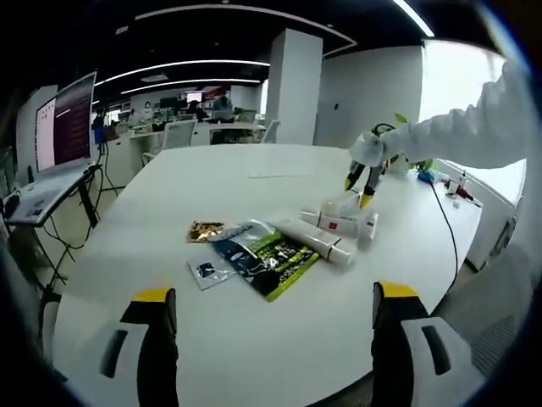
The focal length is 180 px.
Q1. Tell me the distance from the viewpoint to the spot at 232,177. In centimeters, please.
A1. about 57.4 centimeters

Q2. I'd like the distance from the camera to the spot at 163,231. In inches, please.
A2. about 12.1 inches

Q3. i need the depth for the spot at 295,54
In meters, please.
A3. about 2.238 meters

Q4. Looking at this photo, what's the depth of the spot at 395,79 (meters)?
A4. about 1.783 meters

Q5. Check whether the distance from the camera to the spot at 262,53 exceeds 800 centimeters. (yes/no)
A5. no

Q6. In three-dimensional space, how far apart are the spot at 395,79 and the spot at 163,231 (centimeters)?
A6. about 325.4 centimeters

